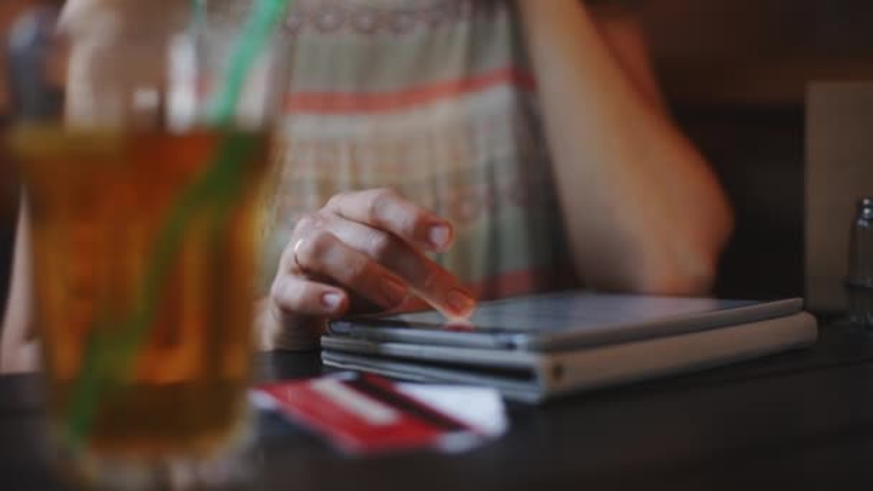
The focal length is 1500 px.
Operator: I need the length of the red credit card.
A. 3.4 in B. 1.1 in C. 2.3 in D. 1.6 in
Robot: A
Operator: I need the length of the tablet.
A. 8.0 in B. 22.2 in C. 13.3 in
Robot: A
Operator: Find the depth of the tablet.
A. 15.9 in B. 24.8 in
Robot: B
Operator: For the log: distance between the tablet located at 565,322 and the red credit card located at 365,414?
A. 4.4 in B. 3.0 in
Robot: A
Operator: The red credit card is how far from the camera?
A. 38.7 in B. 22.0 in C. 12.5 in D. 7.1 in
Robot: B
